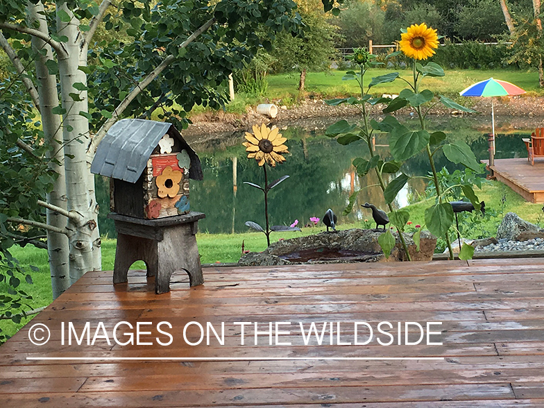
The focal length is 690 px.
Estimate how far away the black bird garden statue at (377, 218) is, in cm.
433.2
